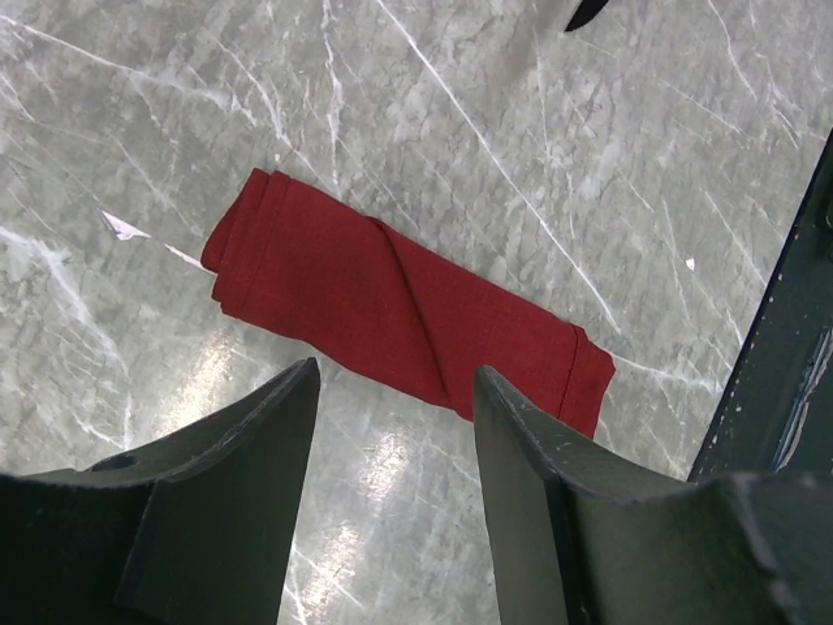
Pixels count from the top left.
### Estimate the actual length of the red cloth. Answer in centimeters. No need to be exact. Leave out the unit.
26

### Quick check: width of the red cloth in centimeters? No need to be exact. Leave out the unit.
8

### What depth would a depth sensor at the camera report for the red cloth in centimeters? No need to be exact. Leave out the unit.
29

